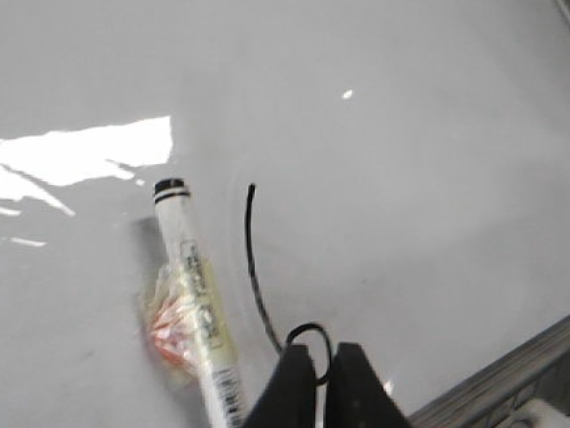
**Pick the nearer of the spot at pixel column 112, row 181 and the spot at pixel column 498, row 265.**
spot at pixel column 112, row 181

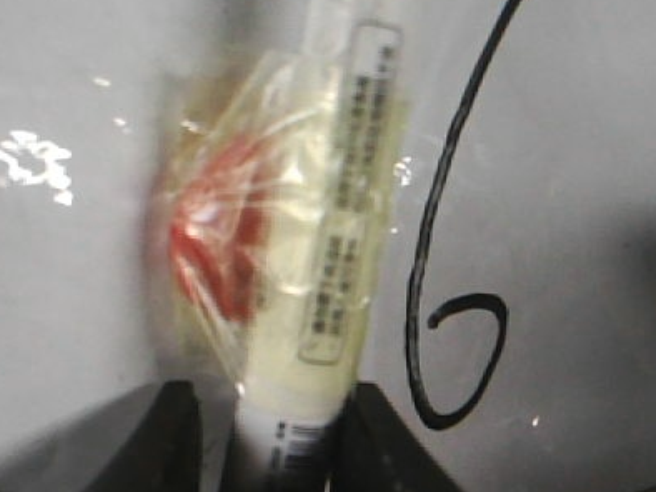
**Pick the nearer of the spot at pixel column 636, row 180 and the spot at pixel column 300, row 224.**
spot at pixel column 300, row 224

